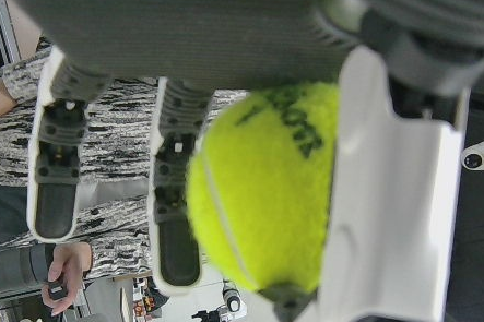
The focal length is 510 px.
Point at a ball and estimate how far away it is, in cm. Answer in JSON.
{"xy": [260, 167], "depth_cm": 10.2}
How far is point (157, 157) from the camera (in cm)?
19.7
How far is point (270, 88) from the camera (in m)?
0.105
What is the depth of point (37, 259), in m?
0.958
